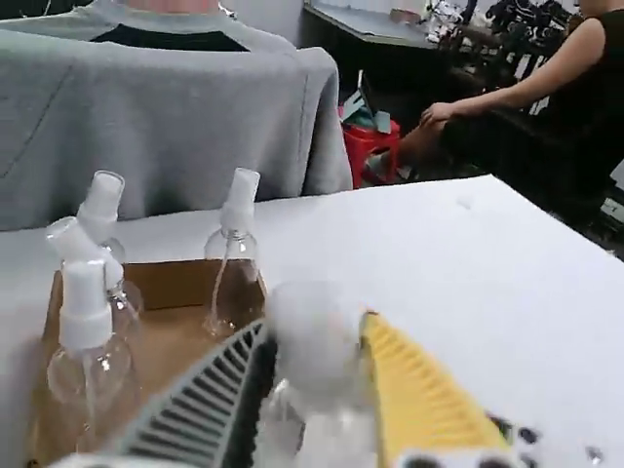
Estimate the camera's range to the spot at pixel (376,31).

around 181.9 cm

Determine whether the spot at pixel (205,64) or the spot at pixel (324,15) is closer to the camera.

the spot at pixel (205,64)

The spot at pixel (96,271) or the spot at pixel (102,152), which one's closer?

the spot at pixel (96,271)

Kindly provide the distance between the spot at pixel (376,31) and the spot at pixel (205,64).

around 158.8 cm

